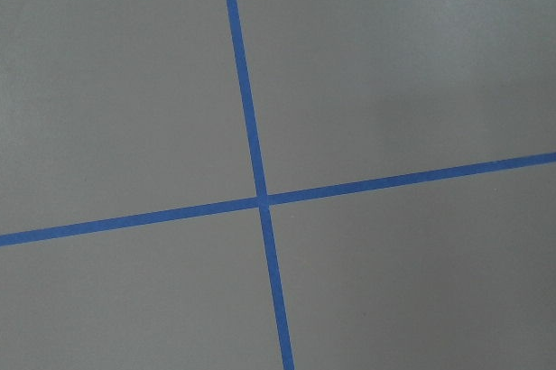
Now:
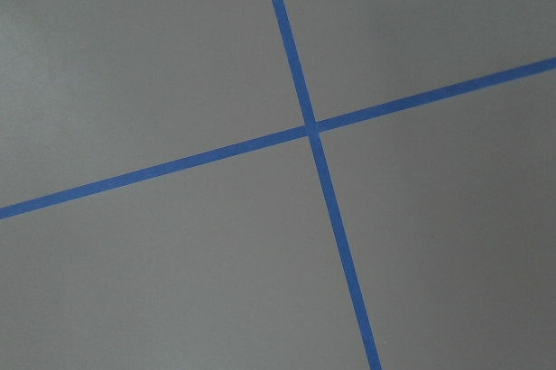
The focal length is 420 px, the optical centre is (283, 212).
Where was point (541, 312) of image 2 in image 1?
out of view
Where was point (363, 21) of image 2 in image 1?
[319, 109]
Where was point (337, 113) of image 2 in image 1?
[287, 189]
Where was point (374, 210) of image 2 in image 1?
[313, 284]
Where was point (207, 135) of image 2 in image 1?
[161, 196]
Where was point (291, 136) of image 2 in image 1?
[243, 206]
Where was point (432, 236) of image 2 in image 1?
[365, 314]
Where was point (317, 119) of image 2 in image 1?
[268, 193]
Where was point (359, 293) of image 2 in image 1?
[292, 363]
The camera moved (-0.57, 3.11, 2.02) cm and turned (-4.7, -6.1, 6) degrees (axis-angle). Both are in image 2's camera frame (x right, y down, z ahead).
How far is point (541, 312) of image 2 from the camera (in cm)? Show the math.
Same point in image 1: out of view, so can't triangulate
Estimated depth ~ 37.2 cm
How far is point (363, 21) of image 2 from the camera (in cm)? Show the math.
Same point in image 1: (319, 109)
Lens distortion: small
Corrected for the turn = (319, 109) rotated by (4.7, 6.1, -6) degrees = (353, 64)
Disparity in y = 64 - 21 = 43 px
Pixels from centre = 64 - 212 = -148 px
Depth = (focal length * move down - pixels from centre * move ahead) / disparity = (420 * 3.11 - (-148) * 2.02) / 43 = (1306.2 - (-298.96)) / 43 = 1605.16 / 43 = 37.3 cm
